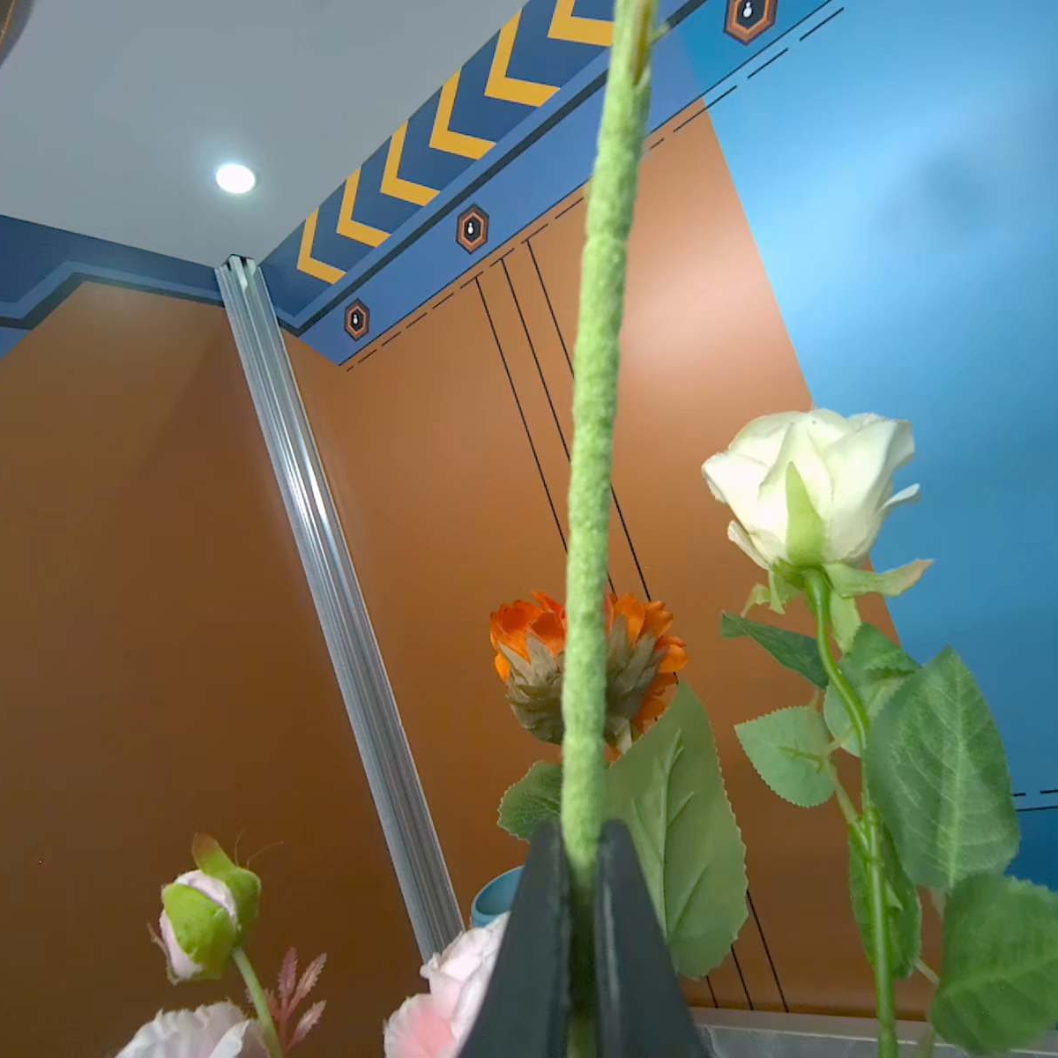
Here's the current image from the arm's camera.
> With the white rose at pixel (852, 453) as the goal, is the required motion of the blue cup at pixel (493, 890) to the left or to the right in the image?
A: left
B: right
B
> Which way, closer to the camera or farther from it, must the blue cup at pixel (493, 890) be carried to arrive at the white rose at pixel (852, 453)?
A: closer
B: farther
A
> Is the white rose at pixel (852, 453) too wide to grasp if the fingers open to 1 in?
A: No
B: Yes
B
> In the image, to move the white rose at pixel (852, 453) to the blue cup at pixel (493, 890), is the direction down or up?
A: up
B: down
B
